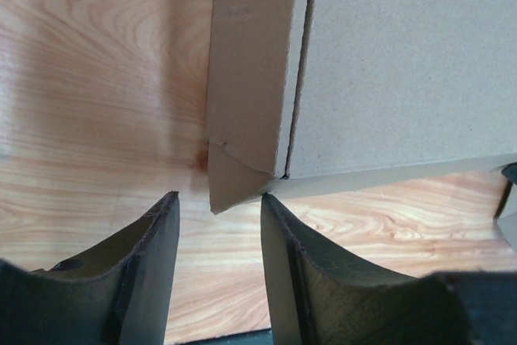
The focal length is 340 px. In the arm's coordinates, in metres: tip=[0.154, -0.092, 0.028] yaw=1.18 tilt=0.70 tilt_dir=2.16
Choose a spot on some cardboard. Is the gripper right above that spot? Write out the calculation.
Cardboard: at (378, 82)
Where the gripper would land: (216, 197)
Offset right in the picture ~ 0.048 m
Offset up in the picture ~ 0.053 m
Picture right, in the arm's axes = (cos(yaw), sin(yaw)) = (cos(1.18), sin(1.18)) = (0.381, 0.925)
Picture up, in the arm's axes = (-sin(yaw), cos(yaw)) = (-0.925, 0.381)
Move = offset right * picture right + offset up * picture up = 0.048 * (0.381, 0.925) + 0.053 * (-0.925, 0.381) = (-0.031, 0.065) m
New position = tip + move = (0.154, -0.092) + (-0.031, 0.065) = (0.123, -0.027) m
Length of the move = sqrt((-0.031)**2 + 0.065**2) = 0.072 m
Lined up (within 0.02 m)? 0.072 >= 0.02, so no
